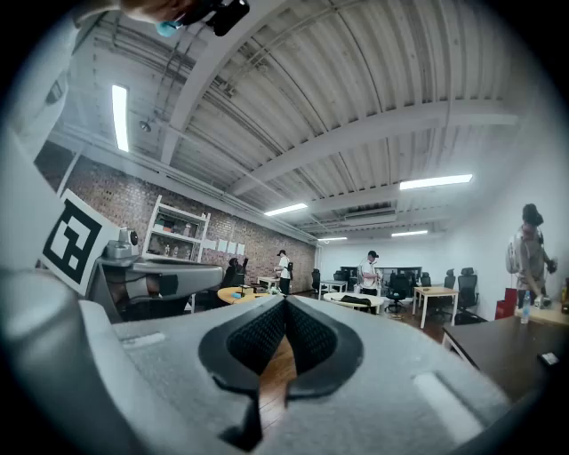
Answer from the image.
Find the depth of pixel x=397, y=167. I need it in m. 1.9
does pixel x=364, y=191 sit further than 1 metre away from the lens Yes.
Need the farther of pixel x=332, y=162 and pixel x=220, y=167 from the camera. pixel x=220, y=167
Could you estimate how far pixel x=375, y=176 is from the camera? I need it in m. 2.3
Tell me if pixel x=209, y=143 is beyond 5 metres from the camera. No.
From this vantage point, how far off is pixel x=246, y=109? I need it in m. 1.4
